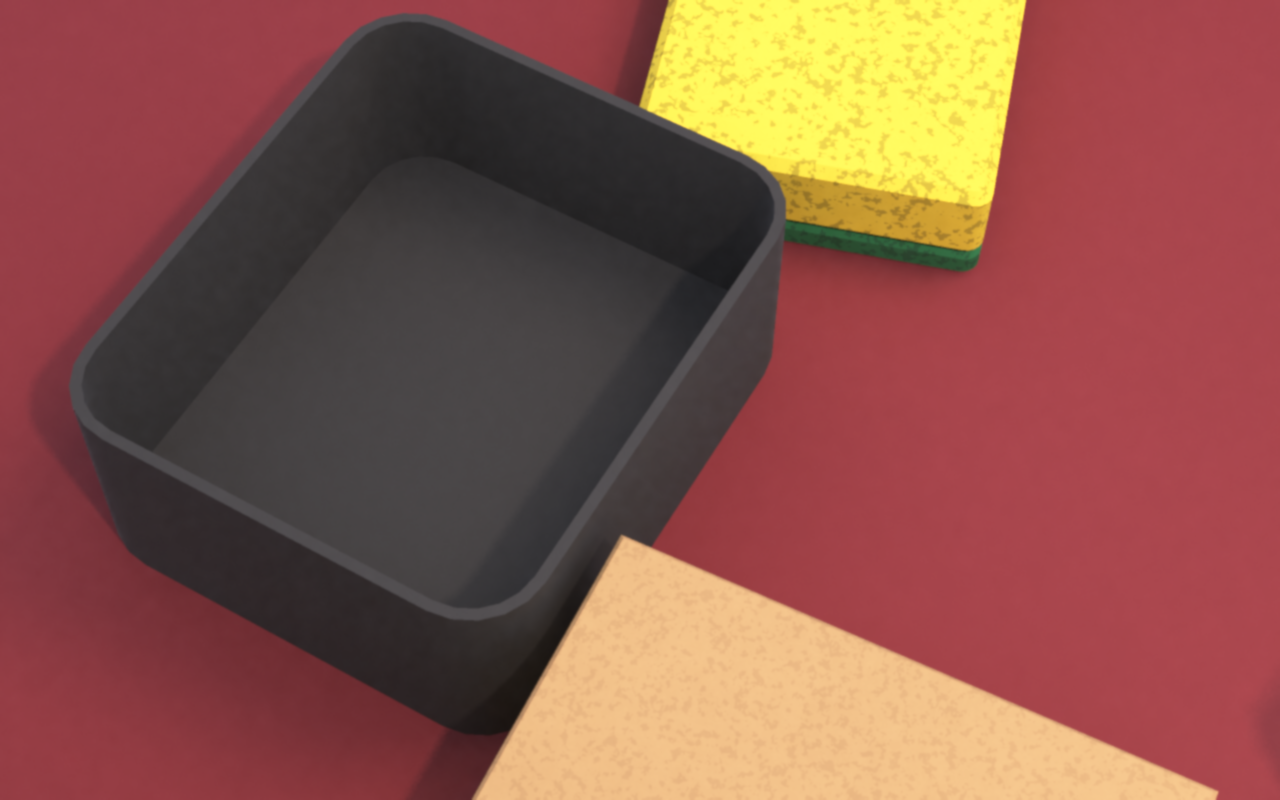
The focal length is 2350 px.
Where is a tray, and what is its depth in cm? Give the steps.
Location: (434, 362)
Opposite edges: (253, 622), (601, 90)
Span in the image = √((601 − 253)² + (622 − 90)²) = 636 px
True span ≈ 11.5 cm
Distance from the camera = focal length × true span ÷ span in the image = 2350 × 11.5 ÷ 636 = 42.5 cm
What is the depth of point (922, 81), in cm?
45.8
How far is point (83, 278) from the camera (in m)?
0.460
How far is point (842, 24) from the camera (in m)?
0.466
